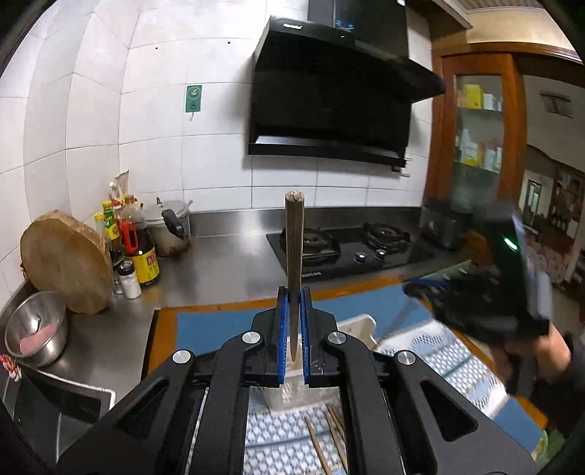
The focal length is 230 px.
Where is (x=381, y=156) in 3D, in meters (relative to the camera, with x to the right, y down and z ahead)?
(0.470, -0.439, 1.114)

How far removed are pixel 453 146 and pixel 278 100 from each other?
1.15 m

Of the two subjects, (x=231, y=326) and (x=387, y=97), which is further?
(x=387, y=97)

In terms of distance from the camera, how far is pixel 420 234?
1.25m

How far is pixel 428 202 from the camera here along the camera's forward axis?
111.5 cm

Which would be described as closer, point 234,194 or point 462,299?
point 462,299

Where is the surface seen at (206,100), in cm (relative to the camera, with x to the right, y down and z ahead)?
(-39.0, -60.2, 80.7)

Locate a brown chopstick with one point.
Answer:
[293,241]

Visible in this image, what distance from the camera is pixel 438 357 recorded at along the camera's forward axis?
39.4 centimetres

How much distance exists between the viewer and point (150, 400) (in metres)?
0.04

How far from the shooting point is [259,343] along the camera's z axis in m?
0.07

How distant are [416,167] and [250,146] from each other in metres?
1.08

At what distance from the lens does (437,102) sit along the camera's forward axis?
43.34 inches

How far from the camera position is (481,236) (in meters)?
1.00

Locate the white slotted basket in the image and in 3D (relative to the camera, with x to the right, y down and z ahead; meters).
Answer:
(360, 323), at (0.113, 0.150, 0.357)

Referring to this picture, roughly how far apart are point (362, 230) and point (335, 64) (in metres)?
0.82

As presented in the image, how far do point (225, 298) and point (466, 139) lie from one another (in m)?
1.60

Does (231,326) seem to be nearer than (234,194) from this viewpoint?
Yes

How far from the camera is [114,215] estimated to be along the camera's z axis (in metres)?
0.62
